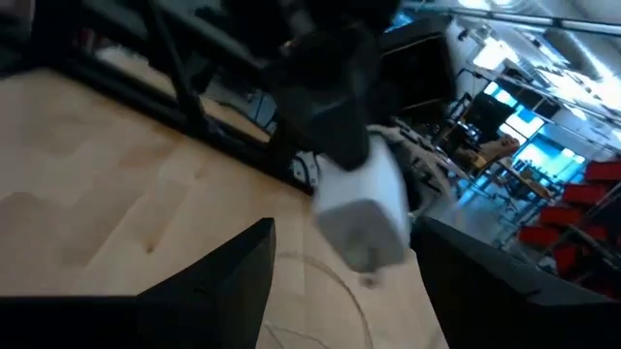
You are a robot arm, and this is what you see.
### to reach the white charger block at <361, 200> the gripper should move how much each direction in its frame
Right: 0.2 inches; up: 0.4 inches; forward: 0.2 inches.

